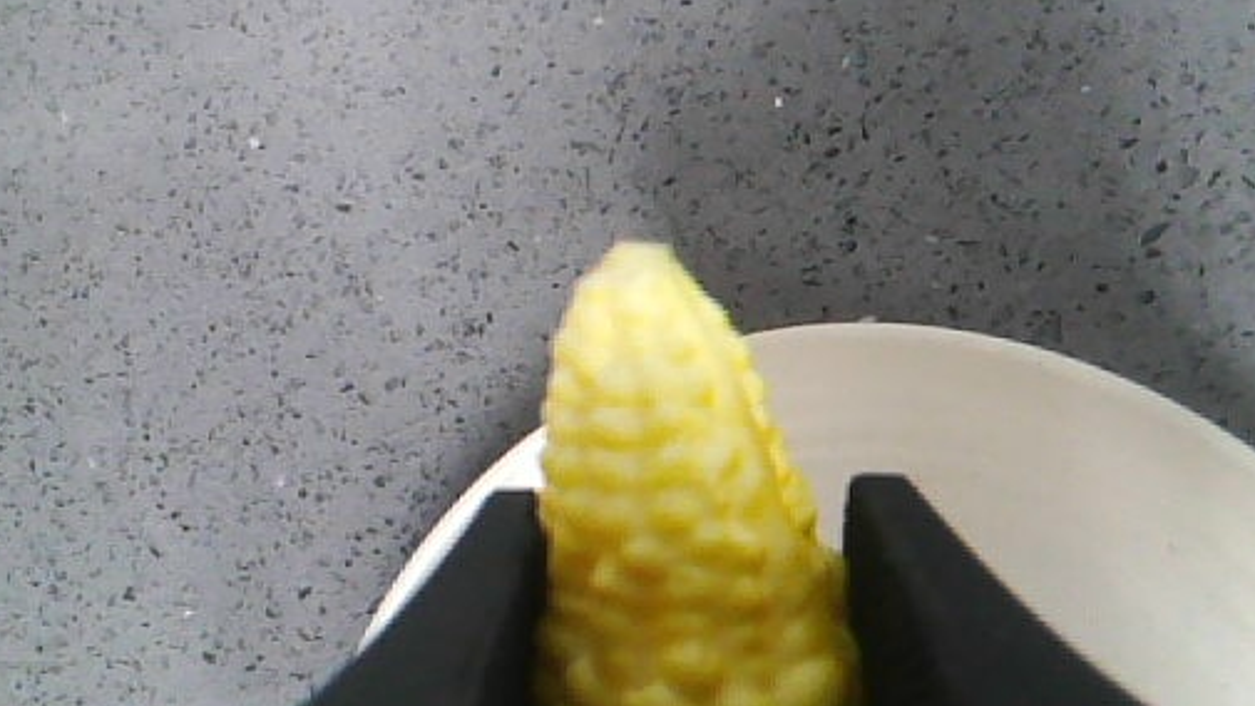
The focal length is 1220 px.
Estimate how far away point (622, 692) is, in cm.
9.3
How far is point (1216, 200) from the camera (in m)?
0.22
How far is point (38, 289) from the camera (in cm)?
28.7
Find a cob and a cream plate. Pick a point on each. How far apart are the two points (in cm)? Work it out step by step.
Cob: pixel (699, 704), depth ~ 9.2 cm
Cream plate: pixel (1166, 550), depth ~ 19.5 cm
Difference in the image plane ~ 7.5 cm
Depth difference = 19.5 - 9.2 = 10.3 cm
Distance = sqrt(difference in the image plane**2 + depth difference**2) = sqrt(7.5**2 + 10.3**2) = 12.7 cm
